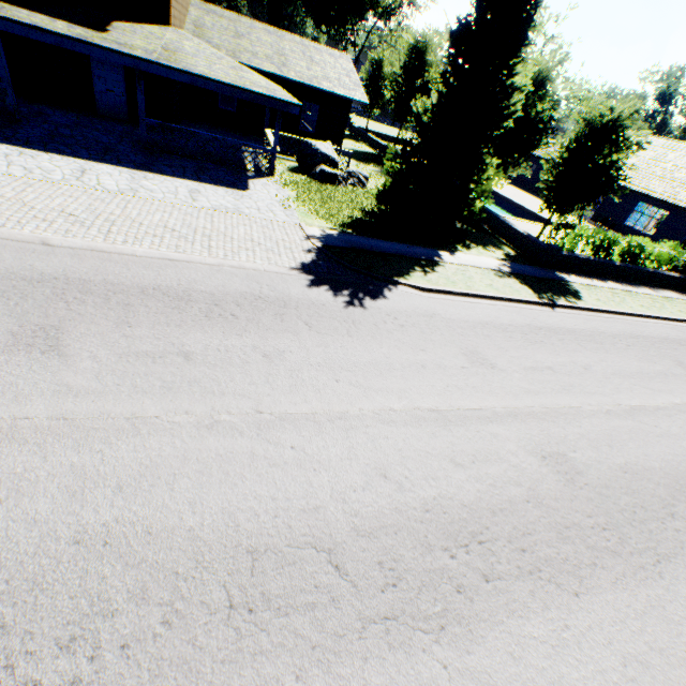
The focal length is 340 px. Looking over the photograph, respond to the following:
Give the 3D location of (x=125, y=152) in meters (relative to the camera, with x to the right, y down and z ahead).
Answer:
(-8.00, -7.01, 12.64)

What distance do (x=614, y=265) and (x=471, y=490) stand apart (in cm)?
1679

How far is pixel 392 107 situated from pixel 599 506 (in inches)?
1356

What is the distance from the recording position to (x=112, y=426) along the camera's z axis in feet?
13.9

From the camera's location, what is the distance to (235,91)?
12.7 metres

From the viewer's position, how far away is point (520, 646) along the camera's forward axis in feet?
11.6

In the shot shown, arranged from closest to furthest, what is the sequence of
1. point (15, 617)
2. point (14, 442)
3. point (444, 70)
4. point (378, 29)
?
point (15, 617), point (14, 442), point (444, 70), point (378, 29)

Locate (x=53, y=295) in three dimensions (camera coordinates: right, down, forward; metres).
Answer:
(-4.86, -0.80, 5.75)

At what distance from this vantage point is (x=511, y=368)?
7.81 meters

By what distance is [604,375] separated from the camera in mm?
8695

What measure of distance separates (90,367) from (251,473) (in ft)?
9.19

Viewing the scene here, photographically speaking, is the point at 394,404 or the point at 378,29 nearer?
the point at 394,404

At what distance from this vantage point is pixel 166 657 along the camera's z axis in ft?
9.23

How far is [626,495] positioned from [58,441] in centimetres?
819

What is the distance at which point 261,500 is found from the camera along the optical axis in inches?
158

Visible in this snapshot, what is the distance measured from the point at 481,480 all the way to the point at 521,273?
10.7m

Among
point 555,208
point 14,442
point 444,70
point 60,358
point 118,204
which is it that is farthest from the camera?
point 555,208

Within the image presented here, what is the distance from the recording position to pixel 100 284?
6289 mm

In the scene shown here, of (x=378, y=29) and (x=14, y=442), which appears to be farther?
(x=378, y=29)

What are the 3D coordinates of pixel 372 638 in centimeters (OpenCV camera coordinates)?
(28, 281, 327)

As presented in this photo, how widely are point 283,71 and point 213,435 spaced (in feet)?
74.8

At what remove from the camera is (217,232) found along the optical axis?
9188 mm

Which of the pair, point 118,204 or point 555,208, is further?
point 555,208
